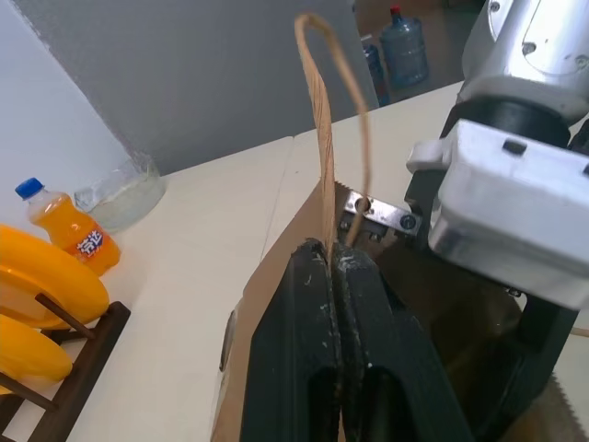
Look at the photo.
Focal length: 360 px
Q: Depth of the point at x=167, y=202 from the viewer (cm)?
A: 60.8 cm
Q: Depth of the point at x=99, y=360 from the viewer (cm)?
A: 36.7 cm
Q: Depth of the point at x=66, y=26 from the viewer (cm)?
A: 63.0 cm
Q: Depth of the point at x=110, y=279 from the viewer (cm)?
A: 49.5 cm
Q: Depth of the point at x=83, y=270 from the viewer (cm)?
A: 34.2 cm
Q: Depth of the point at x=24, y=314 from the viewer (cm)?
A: 36.4 cm
